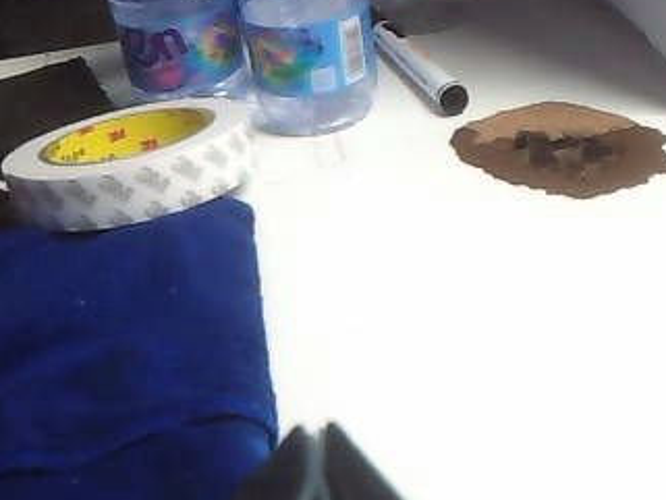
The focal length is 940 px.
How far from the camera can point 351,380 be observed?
0.34 meters

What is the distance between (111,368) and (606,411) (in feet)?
0.54

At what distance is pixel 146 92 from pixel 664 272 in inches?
11.66

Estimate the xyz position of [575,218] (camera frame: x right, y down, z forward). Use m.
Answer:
(0.102, -0.013, 0.399)

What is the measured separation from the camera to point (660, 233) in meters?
0.38

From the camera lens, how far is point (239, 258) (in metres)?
0.38

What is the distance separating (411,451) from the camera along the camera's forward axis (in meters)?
0.31

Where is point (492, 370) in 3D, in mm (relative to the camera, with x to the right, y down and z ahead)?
(56, 42, 332)

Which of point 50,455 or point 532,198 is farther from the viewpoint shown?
point 532,198

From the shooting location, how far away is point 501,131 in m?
0.47

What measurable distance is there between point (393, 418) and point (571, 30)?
0.33 m

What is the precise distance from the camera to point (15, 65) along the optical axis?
61.8cm

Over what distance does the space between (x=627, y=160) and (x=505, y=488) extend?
0.20 m

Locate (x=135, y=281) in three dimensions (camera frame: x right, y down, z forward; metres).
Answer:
(-0.076, 0.012, 0.361)

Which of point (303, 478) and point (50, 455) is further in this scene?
point (50, 455)

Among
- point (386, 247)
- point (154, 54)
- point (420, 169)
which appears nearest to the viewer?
point (386, 247)

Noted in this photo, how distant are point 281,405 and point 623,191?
18.2cm

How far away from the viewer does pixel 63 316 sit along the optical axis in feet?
1.14

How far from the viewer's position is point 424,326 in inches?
14.03

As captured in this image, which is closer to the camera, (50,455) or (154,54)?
(50,455)

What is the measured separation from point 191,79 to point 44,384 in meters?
0.23

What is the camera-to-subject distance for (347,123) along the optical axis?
49.9cm

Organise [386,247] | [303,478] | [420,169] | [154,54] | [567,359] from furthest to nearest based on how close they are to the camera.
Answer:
[154,54] → [420,169] → [386,247] → [567,359] → [303,478]
